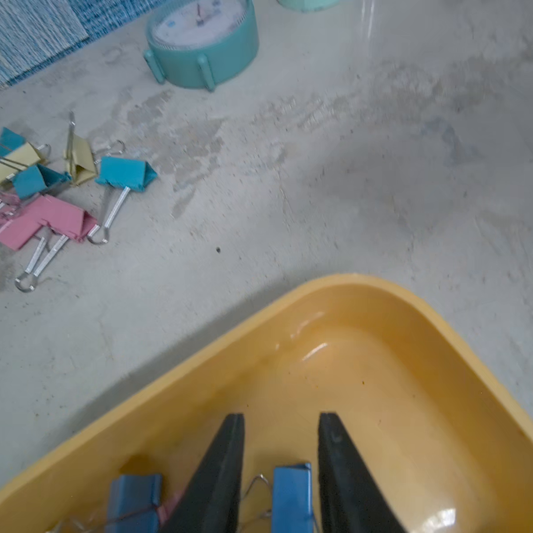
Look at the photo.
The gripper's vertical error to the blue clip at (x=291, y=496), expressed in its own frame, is 67mm down.
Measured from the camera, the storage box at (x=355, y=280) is 138mm away.
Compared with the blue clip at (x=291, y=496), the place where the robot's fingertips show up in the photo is higher.
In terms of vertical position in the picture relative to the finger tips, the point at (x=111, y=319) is further up.
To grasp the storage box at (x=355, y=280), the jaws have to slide right.
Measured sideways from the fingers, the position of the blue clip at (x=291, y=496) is 4mm right.
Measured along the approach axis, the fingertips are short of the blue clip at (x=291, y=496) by 15mm.
